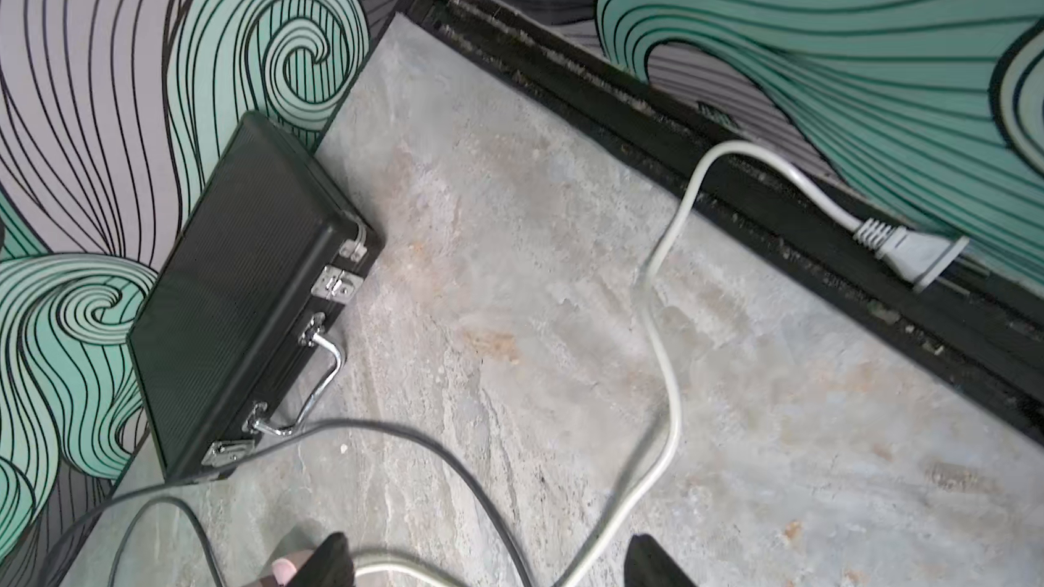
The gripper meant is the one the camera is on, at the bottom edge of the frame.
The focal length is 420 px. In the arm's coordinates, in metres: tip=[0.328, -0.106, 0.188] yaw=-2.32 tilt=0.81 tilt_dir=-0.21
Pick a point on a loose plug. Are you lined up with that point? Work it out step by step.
Loose plug: pixel (911, 253)
Where the gripper would land, going straight down: (631, 471)
Offset right in the image ≈ 0.147 m
Offset up in the image ≈ 0.111 m
Image right, in the arm's axes = (cos(yaw), sin(yaw)) = (cos(-2.32), sin(-2.32)) = (-0.681, -0.732)
Image up, in the arm's axes = (-sin(yaw), cos(yaw)) = (0.732, -0.681)
Move = offset right × image right + offset up × image up = 0.147 × (-0.681, -0.732) + 0.111 × (0.732, -0.681) = (-0.019, -0.183) m
Target = tip + move = (0.328, -0.106) + (-0.019, -0.183) = (0.309, -0.289) m
Distance to move = √((-0.019)² + (-0.183)²) = 0.184 m
Lined up (within 0.02 m)? 0.184 ≥ 0.02, so no
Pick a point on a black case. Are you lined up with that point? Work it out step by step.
Black case: pixel (238, 297)
Where the gripper would land, going straight down: (631, 471)
Offset right in the image ≈ -0.328 m
Offset up in the image ≈ 0.129 m
Image right, in the arm's axes = (cos(yaw), sin(yaw)) = (cos(-2.32), sin(-2.32)) = (-0.681, -0.732)
Image up, in the arm's axes = (-sin(yaw), cos(yaw)) = (0.732, -0.681)
Move = offset right × image right + offset up × image up = -0.328 × (-0.681, -0.732) + 0.129 × (0.732, -0.681) = (0.318, 0.152) m
Target = tip + move = (0.328, -0.106) + (0.318, 0.152) = (0.646, 0.046) m
Distance to move = √(0.318² + 0.152²) = 0.352 m
Lined up (within 0.02 m)? 0.352 ≥ 0.02, so no
